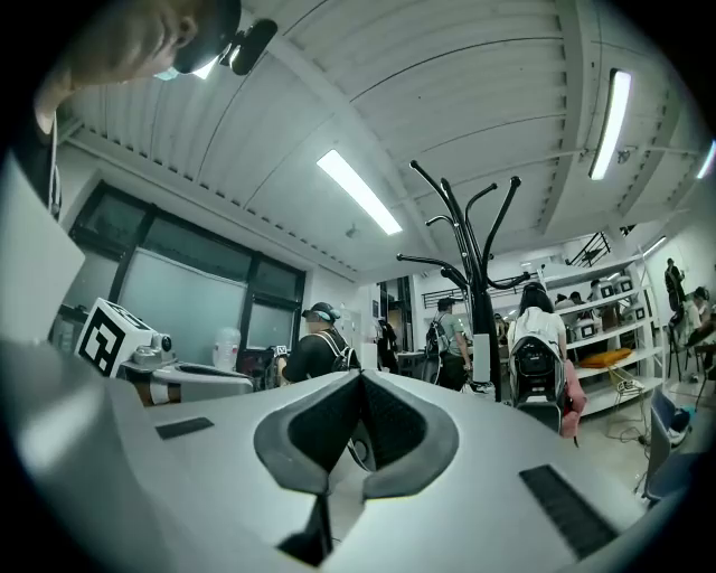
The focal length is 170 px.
[INFO] estimated depth of the rack at x=481, y=284: 0.3 m
[INFO] depth to pixel x=386, y=331: 3.9 m
[INFO] real distance the rack at x=481, y=284 to pixel x=410, y=340: 5.0 m
[INFO] distance from camera to pixel x=300, y=272: 3.1 m
